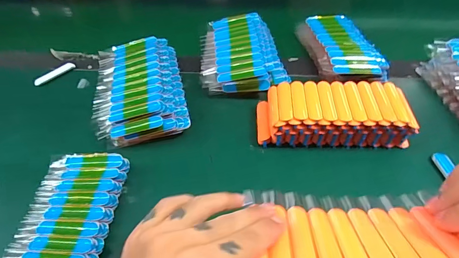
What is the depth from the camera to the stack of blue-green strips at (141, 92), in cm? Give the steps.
Opposite edges: (123, 44), (146, 141)
Actual span parallel to the image plane ≈ 13.1 cm
Apparent span = √((146 − 123)² + (141 − 44)²) = 100 px
Focal length ≈ 330 px
Depth = focal length × actual span ÷ apparent span = 330 × 13.1 ÷ 100 = 43.2 cm
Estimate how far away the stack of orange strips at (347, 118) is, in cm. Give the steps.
Opposite edges: (256, 111), (415, 115)
Actual span parallel to the image plane ≈ 18.4 cm
Apparent span = √((415 − 256)² + (115 − 111)²) = 159 px
Depth = focal length × actual span ÷ apparent span = 330 × 18.4 ÷ 159 = 38.2 cm
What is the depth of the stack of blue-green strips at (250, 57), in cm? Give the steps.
Opposite edges: (199, 77), (290, 77)
Actual span parallel to the image plane ≈ 12.9 cm
Apparent span = 290 − 199 = 91 px
Depth = focal length × actual span ÷ apparent span = 330 × 12.9 ÷ 91 = 46.8 cm
